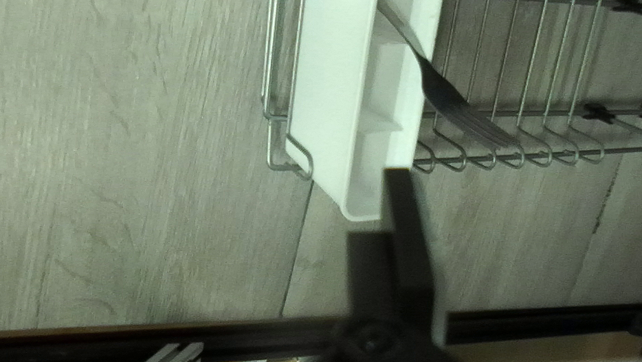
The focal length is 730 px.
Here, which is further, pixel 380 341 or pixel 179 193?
pixel 179 193

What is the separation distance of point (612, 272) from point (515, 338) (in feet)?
0.439

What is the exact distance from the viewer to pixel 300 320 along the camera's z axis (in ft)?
1.920

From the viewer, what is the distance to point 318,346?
60.1cm

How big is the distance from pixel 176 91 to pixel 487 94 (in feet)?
0.800

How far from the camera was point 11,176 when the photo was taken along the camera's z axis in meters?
0.445

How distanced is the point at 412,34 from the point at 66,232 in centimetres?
25.0

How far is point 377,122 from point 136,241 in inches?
7.21

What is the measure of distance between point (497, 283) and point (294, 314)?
0.655 feet

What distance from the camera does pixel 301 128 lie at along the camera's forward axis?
1.562 ft

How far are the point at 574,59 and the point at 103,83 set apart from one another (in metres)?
0.368

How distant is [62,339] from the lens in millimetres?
498

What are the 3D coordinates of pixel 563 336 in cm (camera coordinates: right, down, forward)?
(23.3, 14.9, 70.9)

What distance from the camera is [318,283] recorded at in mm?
577

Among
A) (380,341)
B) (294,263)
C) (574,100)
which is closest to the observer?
(380,341)

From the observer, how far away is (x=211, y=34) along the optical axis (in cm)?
46.2

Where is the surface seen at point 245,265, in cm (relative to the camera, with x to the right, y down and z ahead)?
(-5.5, 6.2, 54.2)

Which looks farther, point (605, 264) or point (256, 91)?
point (605, 264)

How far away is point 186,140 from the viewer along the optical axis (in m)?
0.484

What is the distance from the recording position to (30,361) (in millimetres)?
479

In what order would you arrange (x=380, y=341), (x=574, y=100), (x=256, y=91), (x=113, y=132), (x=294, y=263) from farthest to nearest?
(x=574, y=100) > (x=294, y=263) > (x=256, y=91) > (x=113, y=132) > (x=380, y=341)

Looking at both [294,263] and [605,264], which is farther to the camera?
[605,264]

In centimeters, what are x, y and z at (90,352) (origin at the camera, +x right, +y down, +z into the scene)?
(-15.5, 11.5, 49.8)
